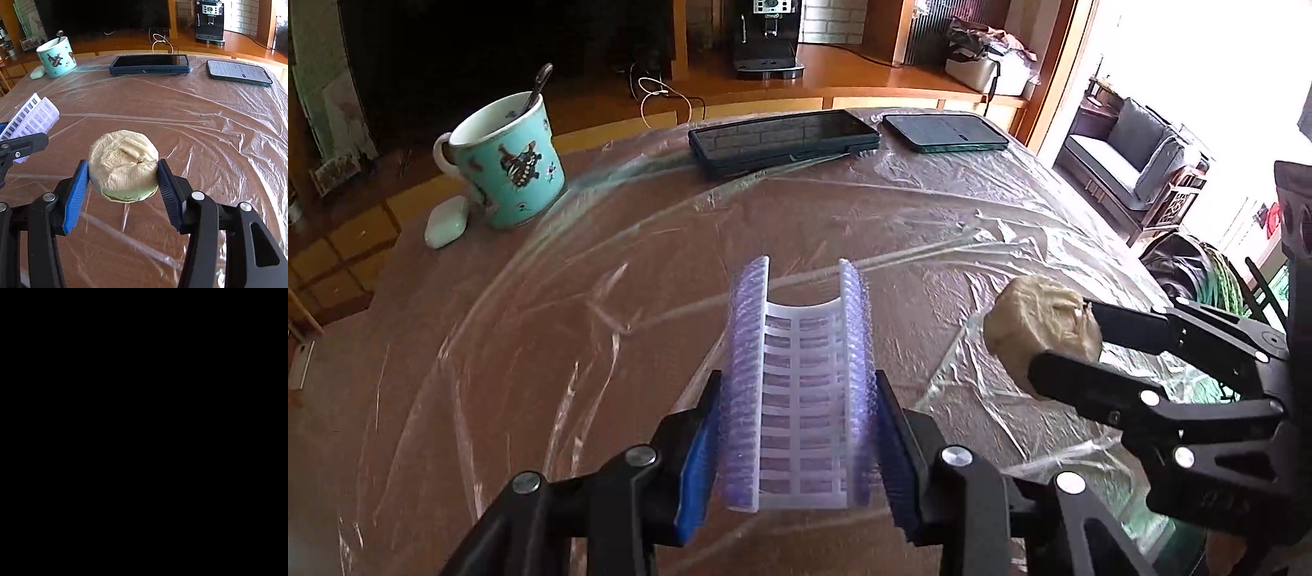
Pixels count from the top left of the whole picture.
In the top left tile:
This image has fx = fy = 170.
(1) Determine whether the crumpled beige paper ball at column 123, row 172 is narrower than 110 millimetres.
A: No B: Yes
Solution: B
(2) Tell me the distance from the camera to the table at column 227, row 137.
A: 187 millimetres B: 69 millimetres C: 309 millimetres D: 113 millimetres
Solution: A
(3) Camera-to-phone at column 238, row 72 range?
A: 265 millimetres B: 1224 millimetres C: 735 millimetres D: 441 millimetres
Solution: A
